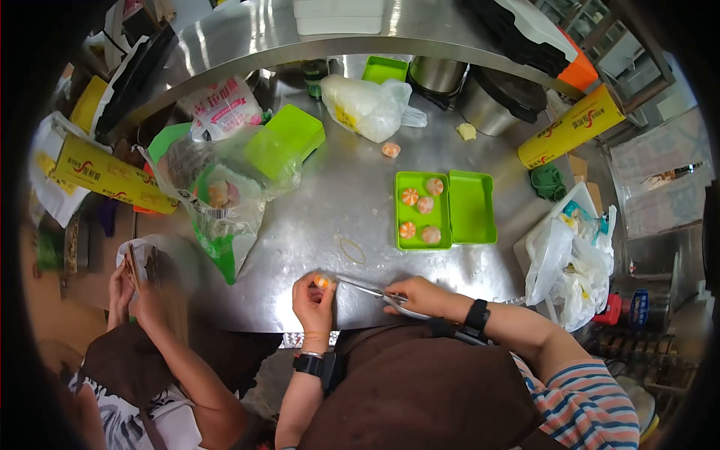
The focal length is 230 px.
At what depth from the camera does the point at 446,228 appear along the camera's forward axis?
485 mm

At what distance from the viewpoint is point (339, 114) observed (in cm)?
46.3

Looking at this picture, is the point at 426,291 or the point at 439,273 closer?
the point at 426,291

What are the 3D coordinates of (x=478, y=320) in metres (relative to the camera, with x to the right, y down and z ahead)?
(0.176, 0.134, 0.331)

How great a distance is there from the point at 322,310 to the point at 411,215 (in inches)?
10.72

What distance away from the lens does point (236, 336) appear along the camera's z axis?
1.562 feet

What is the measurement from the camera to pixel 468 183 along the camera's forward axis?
1.682ft

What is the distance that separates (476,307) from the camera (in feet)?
1.109

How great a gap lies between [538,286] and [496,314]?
0.358 feet

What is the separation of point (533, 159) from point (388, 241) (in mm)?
472

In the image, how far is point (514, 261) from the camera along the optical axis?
1.674 ft

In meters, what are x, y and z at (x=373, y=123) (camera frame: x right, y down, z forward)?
(0.005, -0.232, 0.428)

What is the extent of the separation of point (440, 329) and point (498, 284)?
0.282 metres

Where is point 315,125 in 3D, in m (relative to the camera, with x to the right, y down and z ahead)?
(-0.119, -0.241, 0.442)

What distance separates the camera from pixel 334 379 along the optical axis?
332 mm

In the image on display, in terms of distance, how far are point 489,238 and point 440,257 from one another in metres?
0.137

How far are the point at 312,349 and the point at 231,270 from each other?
0.239 meters

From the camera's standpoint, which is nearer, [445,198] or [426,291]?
[426,291]

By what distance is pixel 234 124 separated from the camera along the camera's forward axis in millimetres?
432

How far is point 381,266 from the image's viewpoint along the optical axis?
0.484 meters
